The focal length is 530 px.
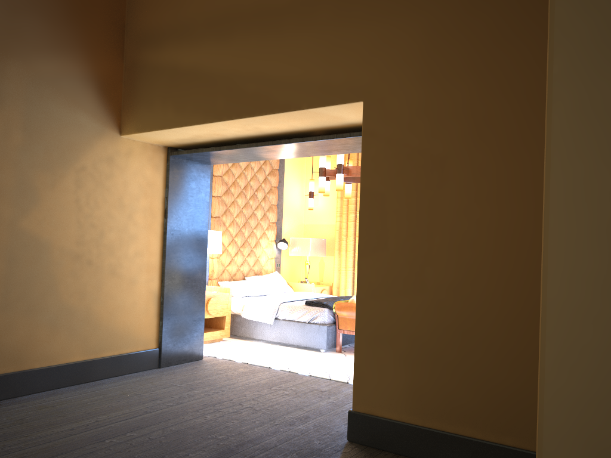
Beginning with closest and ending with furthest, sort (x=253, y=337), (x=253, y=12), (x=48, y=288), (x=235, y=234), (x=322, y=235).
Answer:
(x=253, y=12) → (x=48, y=288) → (x=253, y=337) → (x=235, y=234) → (x=322, y=235)

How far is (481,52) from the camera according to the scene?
9.95 ft

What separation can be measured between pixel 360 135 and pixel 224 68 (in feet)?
3.91

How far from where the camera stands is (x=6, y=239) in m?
4.01

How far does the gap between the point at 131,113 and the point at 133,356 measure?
2250 mm

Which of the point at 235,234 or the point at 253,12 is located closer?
the point at 253,12

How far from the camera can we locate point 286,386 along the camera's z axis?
15.4 feet

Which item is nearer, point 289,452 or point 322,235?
point 289,452

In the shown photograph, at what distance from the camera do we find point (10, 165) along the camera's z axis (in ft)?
13.2

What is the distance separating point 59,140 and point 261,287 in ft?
12.8

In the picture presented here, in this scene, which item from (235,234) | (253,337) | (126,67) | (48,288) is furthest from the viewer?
(235,234)

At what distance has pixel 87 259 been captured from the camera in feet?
15.0

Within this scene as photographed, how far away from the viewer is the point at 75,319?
14.7ft

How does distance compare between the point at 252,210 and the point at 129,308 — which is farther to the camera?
the point at 252,210

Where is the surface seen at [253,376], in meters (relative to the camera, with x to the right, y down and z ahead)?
(-0.49, 1.30, 5.06)

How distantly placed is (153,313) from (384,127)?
3063mm

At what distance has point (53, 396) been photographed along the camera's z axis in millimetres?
4148

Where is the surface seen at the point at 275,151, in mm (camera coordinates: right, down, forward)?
(-270, -808, 4836)

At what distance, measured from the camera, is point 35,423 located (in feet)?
11.5

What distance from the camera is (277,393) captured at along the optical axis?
14.6 feet

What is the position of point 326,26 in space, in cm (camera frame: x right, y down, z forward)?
(15, -147, 363)

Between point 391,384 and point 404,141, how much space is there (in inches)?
59.5

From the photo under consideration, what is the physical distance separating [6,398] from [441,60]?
12.9 ft
